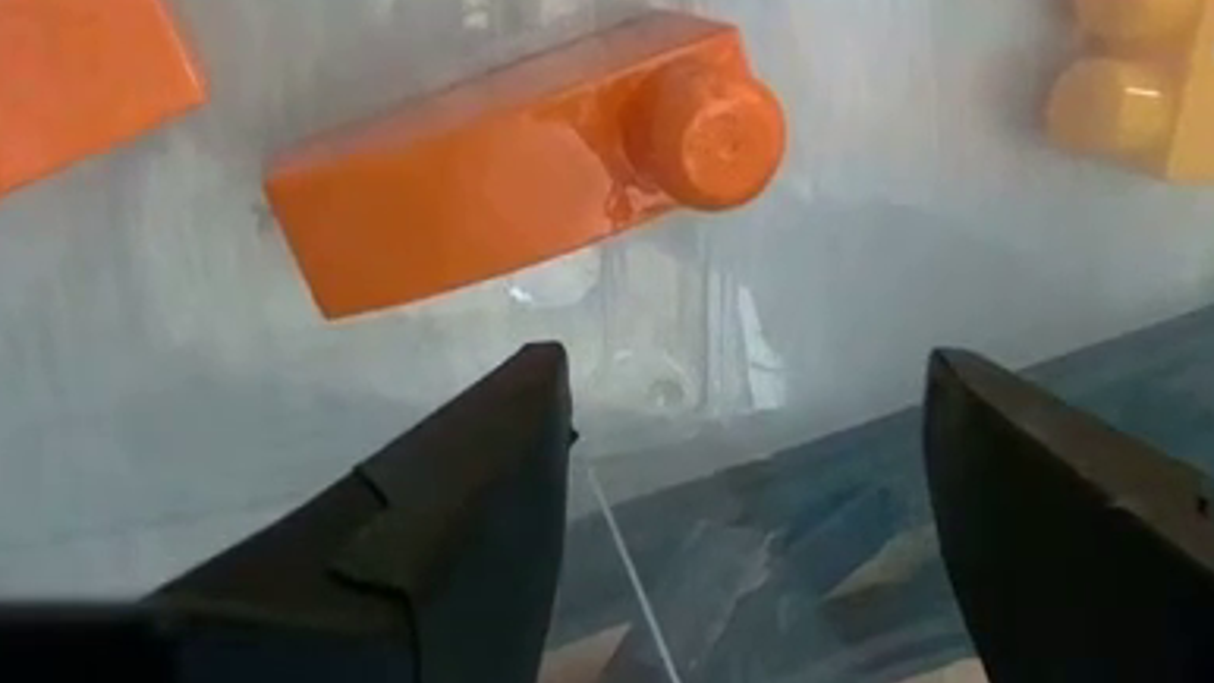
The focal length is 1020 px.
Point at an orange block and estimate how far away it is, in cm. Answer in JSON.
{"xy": [624, 127], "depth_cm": 19.2}
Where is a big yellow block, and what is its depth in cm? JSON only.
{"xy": [1155, 108], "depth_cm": 26.2}
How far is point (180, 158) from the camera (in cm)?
21.2
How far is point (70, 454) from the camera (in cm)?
22.0
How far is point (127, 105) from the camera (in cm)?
17.4
